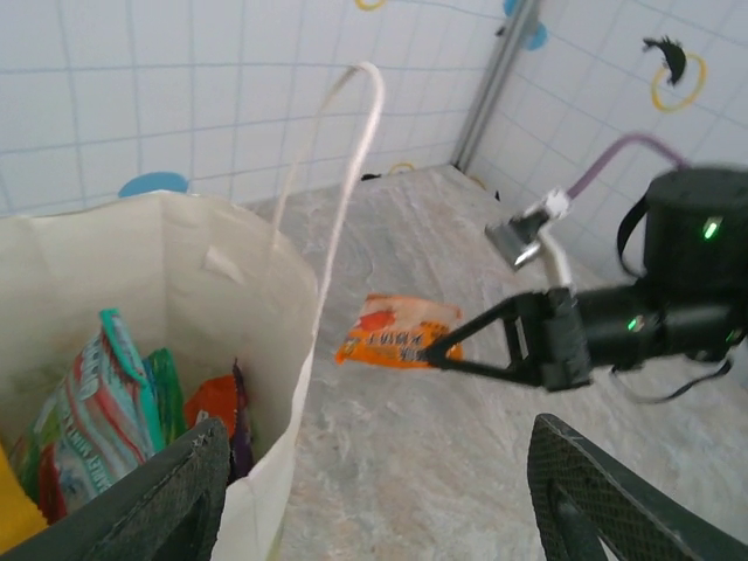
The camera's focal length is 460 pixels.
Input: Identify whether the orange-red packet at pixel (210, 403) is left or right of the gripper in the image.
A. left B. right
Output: A
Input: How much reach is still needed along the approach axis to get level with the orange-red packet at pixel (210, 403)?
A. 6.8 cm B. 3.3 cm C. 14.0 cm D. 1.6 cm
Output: C
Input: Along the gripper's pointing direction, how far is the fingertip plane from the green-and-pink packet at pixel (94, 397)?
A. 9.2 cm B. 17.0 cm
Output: A
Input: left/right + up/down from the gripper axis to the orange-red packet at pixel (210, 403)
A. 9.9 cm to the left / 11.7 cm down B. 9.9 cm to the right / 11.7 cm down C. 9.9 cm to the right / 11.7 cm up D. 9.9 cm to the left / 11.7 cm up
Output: A
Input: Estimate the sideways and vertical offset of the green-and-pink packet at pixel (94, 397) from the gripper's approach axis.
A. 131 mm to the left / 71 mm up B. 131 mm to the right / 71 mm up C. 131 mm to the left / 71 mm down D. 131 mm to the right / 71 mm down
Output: C
